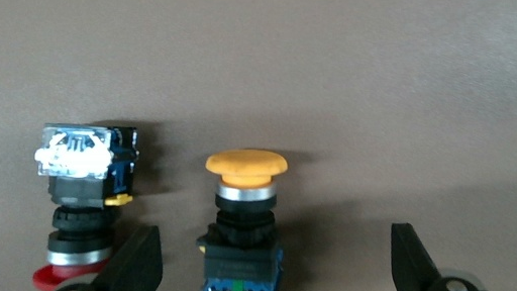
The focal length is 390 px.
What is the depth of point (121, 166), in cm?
19.8
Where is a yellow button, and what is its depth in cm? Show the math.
Position in the image: (244, 169)
Edges: (207, 169), (286, 169)
Size in the image = 286 - 207 = 79 px
Real size ≈ 3.7 cm
Distance = focal length * real size / size in the image = 390 * 3.7 / 79 = 18.3 cm
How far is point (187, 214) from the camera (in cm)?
21.1
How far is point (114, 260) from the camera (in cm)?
12.2
